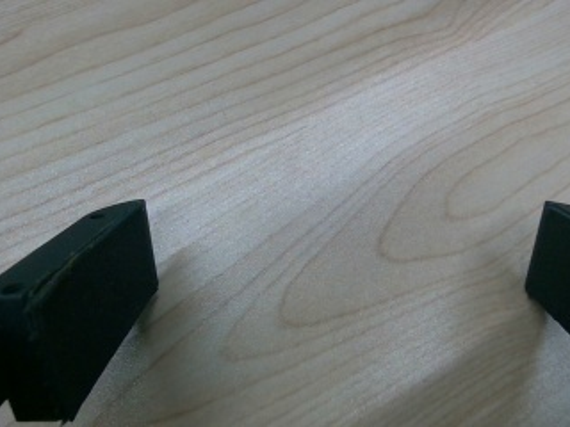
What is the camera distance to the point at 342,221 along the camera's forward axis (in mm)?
81

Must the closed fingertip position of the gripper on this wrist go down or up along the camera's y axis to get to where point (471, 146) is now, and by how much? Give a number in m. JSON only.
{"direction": "up", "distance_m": 0.023}

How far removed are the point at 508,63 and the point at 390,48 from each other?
1.16 inches

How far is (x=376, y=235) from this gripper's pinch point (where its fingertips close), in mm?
33

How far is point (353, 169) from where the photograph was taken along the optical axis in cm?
8.5

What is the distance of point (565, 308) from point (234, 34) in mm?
94

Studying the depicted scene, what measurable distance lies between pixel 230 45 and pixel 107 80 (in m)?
0.031

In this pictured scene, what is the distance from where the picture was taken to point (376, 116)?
0.292 ft

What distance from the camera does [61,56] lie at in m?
0.098

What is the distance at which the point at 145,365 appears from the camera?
73 mm

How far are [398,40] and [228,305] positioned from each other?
3.00 inches

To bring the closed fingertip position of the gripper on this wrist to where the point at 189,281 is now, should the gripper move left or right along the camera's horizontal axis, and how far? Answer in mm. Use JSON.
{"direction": "left", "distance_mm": 36}

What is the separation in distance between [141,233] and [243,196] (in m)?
0.024

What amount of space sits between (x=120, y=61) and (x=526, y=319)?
4.24 inches

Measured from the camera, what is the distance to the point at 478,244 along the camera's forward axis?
0.078 metres

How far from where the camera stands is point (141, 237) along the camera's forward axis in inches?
2.65

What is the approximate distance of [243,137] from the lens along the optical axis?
89 mm

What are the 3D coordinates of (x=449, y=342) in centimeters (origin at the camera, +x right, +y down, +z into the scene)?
(3.2, 2.5, 7.2)

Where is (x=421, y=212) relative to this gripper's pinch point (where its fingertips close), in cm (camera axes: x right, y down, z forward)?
(1.2, -0.8, -3.2)

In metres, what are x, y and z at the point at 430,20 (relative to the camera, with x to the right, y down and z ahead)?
(0.038, -0.050, 0.098)

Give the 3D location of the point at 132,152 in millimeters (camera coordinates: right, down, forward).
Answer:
(-34, -14, 88)

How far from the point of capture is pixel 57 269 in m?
0.051
